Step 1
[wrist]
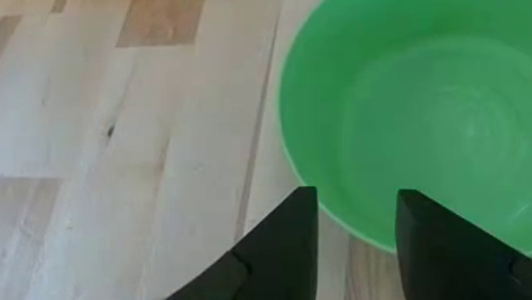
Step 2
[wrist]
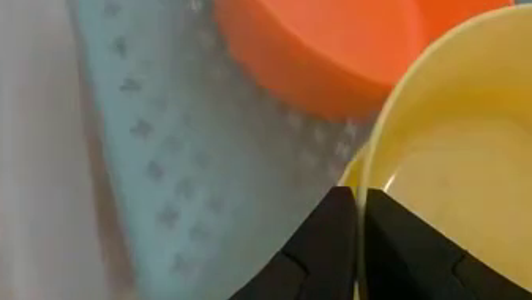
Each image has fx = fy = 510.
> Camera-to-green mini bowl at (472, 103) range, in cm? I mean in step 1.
20.2 cm from the camera.
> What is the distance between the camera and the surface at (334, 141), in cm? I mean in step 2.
The depth is 19.9 cm.
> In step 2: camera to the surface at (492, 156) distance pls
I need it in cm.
It's about 14.8 cm away.
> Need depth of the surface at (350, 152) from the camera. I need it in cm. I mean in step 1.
The surface at (350, 152) sits about 20.9 cm away.
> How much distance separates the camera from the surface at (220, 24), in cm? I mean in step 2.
It's roughly 19.7 cm from the lens.
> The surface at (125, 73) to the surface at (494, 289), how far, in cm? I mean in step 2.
They're about 14.9 cm apart.
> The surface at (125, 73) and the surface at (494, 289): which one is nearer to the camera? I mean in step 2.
Pretty sure it's the surface at (494, 289).
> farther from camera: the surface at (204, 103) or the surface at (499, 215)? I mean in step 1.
The surface at (204, 103) is deeper.
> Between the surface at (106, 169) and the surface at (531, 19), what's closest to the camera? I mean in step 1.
The surface at (531, 19) is closer.
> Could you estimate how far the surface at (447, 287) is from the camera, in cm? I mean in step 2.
Around 6.4 cm.
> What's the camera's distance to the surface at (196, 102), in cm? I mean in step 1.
The camera is 25.0 cm from the surface at (196, 102).
